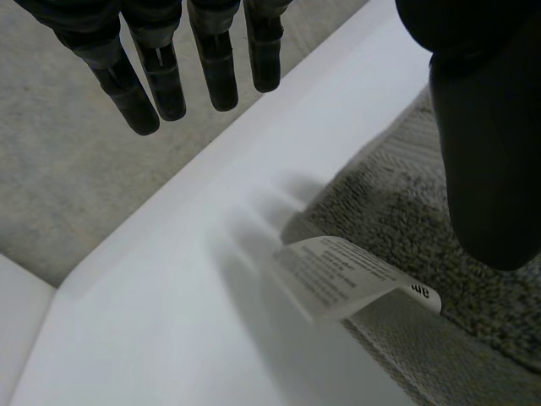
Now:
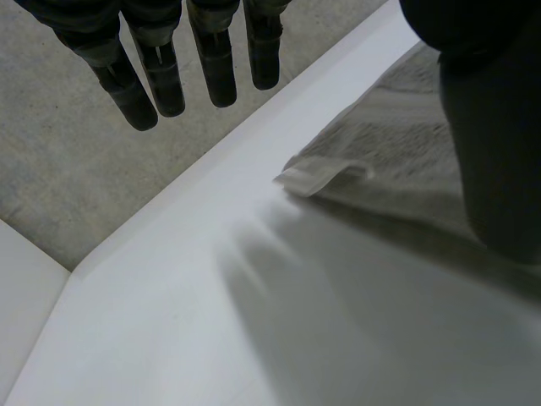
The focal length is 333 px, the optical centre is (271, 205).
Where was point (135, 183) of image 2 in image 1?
[129, 181]
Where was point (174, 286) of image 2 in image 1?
[214, 344]
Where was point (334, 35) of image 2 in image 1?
[356, 0]
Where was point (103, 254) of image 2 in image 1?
[95, 268]
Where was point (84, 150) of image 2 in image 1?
[64, 143]
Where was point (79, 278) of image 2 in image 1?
[66, 300]
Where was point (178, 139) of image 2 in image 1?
[179, 126]
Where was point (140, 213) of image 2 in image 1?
[137, 216]
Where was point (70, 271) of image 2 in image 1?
[56, 286]
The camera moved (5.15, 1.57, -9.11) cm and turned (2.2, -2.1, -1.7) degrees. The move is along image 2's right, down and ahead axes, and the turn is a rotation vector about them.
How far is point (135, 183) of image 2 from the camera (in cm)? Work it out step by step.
Match in image 1: (129, 181)
Lens distortion: small
Without the rotation = (129, 181) rotated by (-2.2, 2.1, 1.7) degrees = (144, 190)
Shift in x = 144 − 135 = 9 px, too small to triangulate
Depth ≈ 62.4 cm
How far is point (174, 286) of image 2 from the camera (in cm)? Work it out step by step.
Match in image 1: (214, 344)
Lens distortion: small
Without the rotation = (214, 344) rotated by (-2.2, 2.1, 1.7) degrees = (221, 357)
Shift in y = 357 − 286 = 71 px
Pixels from centre = 357 − 205 = 152 px
Depth = (focal length × move down − pixels from centre × move ahead) / shift = (333 × 1.57 − 152 × (-9.11)) / 71 = (522.81 − (-1384.72)) / 71 = 1907.53 / 71 = 26.9 cm
